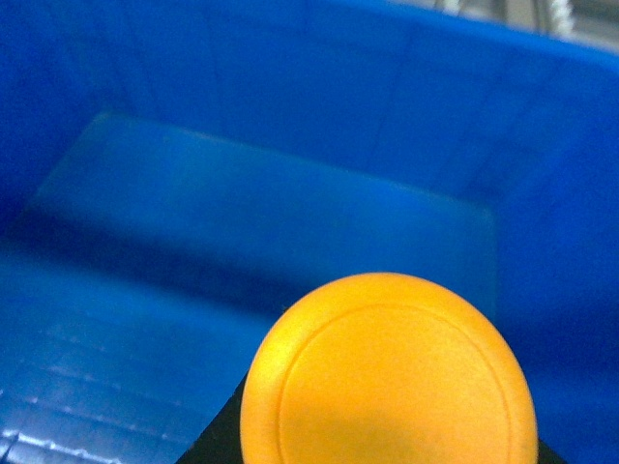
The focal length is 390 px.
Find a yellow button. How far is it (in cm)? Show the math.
Location: (390, 377)
Edge pixels: (250, 368), (520, 368)
Span in the image = 520 - 250 = 270 px
Real span ≈ 4.6 cm
Depth = focal length × real span / span in the image = 390 × 4.6 / 270 = 6.6 cm
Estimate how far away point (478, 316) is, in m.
0.066
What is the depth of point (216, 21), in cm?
26.3
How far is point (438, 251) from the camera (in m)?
0.343
